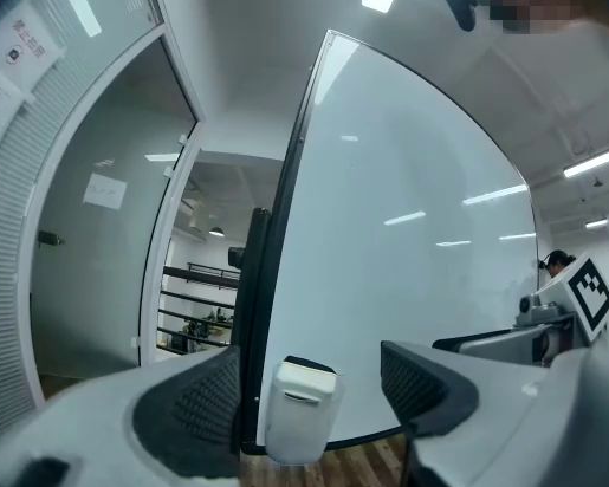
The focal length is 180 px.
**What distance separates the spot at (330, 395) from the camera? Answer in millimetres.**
122

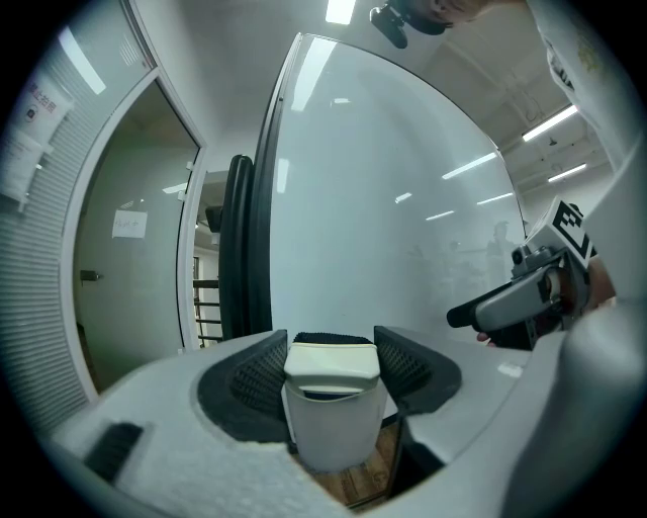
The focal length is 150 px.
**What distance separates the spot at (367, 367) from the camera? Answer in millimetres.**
64

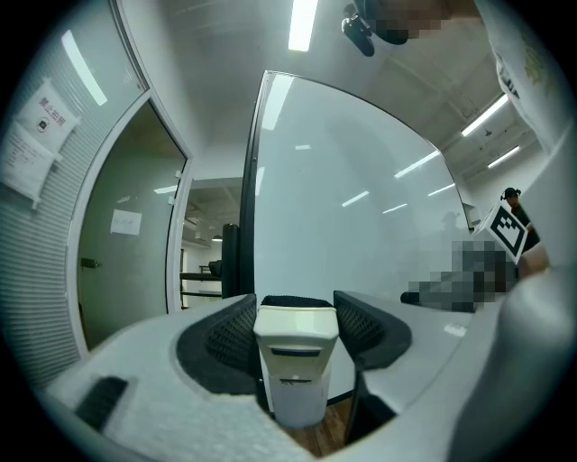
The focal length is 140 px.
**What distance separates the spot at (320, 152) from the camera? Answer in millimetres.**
246

